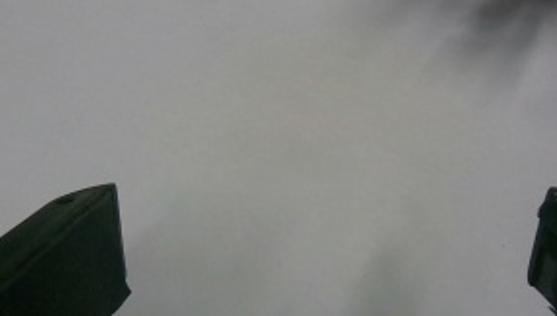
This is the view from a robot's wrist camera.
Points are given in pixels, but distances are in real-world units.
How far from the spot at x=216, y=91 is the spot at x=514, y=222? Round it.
Around 15 cm.
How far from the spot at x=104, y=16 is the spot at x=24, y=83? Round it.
Around 7 cm.
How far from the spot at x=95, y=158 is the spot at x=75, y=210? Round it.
Around 12 cm.
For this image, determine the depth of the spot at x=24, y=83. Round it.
Around 22 cm.
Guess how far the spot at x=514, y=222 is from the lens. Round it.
Around 18 cm.
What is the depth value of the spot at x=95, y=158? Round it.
Around 19 cm.
